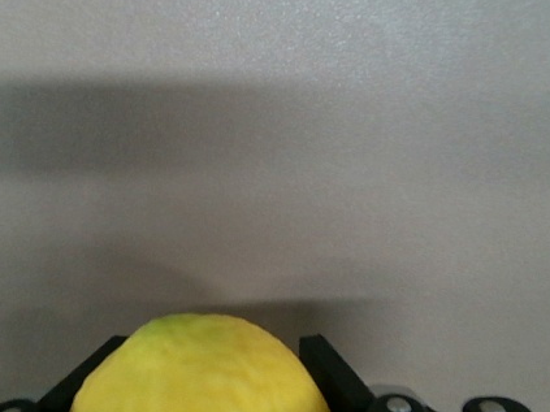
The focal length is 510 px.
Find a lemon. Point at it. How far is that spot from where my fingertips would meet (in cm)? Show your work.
Where the fingertips would meet: at (219, 349), depth ≈ 16.4 cm
Lemon: at (202, 394), depth ≈ 9.9 cm
Ahead = object depth − fingertip depth = 9.9 − 16.4 = -6.5 cm
Right of the fingertips ≈ 0.1 cm
Down from the fingertips ≈ -1.5 cm
Straight-line distance = √(ahead² + right² + down²) = √((-6.5)² + 0.1² + (-1.5)²) = 6.7 cm
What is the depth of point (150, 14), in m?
0.149
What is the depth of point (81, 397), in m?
0.108
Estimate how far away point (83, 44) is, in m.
0.150
